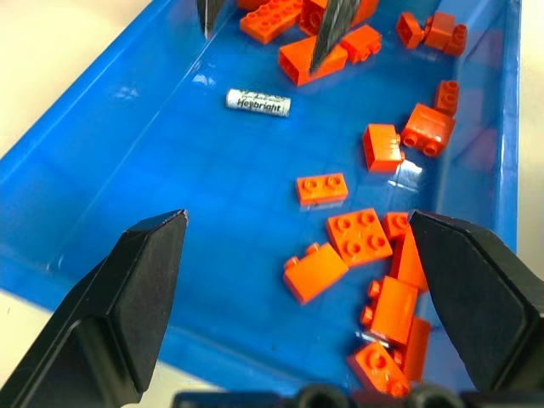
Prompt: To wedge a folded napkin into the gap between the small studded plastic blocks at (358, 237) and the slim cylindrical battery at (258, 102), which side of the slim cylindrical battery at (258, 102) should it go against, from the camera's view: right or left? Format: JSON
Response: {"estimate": "right"}

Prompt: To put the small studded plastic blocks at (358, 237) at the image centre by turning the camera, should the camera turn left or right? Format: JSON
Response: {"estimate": "right"}

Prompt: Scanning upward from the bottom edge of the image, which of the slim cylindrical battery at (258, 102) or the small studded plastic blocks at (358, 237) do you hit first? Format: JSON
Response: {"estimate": "the small studded plastic blocks"}

